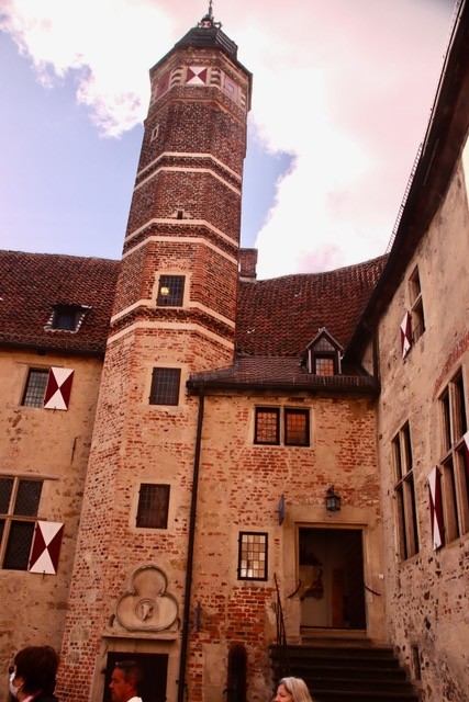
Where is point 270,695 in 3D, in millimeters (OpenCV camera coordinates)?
(645, 6148, 11312)

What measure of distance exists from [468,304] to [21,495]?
10352mm

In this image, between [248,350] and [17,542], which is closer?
[17,542]

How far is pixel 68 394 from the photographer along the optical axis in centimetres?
1509

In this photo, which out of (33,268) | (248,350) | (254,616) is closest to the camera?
(254,616)

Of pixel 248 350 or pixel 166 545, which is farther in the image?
pixel 248 350

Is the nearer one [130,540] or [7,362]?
[130,540]

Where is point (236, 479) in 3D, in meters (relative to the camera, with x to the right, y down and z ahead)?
(0.05, 2.68, 13.18)

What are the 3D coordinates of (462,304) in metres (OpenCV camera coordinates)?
(3.16, -0.65, 8.80)

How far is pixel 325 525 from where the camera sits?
42.2ft

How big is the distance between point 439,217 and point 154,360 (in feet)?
23.0

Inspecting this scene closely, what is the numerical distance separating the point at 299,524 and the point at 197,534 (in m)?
2.08

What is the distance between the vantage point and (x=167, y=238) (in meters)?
16.1

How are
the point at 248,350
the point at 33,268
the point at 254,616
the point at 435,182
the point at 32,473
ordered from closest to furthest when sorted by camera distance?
the point at 435,182 < the point at 254,616 < the point at 32,473 < the point at 248,350 < the point at 33,268

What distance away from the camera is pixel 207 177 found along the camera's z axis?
17.0m

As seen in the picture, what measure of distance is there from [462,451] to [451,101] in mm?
4797

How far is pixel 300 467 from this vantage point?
526 inches

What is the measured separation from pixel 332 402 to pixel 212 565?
4329 millimetres

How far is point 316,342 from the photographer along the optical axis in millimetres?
15086

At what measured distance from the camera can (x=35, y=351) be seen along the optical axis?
51.0 ft

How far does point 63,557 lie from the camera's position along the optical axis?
13477 mm

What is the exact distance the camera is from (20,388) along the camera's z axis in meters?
15.1

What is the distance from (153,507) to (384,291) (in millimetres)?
6530
